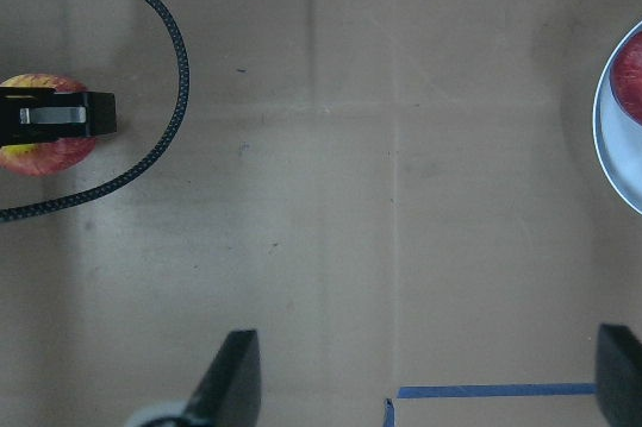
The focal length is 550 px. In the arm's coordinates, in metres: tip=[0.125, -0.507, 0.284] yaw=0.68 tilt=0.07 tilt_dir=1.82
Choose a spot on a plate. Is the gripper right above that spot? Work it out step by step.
Plate: pixel (628, 148)
Going straight down, the gripper lands at: (391, 201)
Gap right in the image ≈ 0.186 m
Gap up in the image ≈ 0.039 m
Image right, in the arm's axes = (cos(yaw), sin(yaw)) = (cos(0.68), sin(0.68)) = (0.778, 0.629)
Image up, in the arm's axes = (-sin(yaw), cos(yaw)) = (-0.629, 0.778)
Move = gap right × image right + gap up × image up = 0.186 × (0.778, 0.629) + 0.039 × (-0.629, 0.778) = (0.120, 0.147) m
Target = tip + move = (0.125, -0.507) + (0.120, 0.147) = (0.245, -0.360) m
Length of the move = √(0.120² + 0.147²) = 0.190 m
Lined up (within 0.02 m)? 0.190 ≥ 0.02, so no
